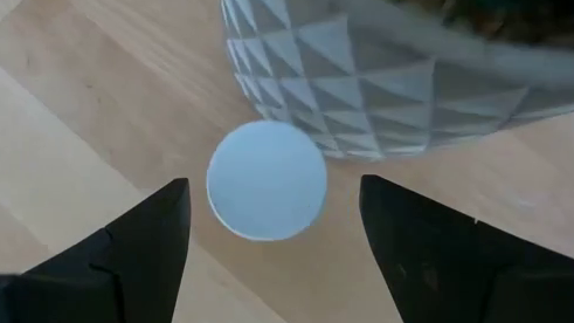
how far to strafe and how far to raise or lower to aim at the white patterned pot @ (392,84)
I need it in centimetres. Positive means right and up.
=> (3, 3)
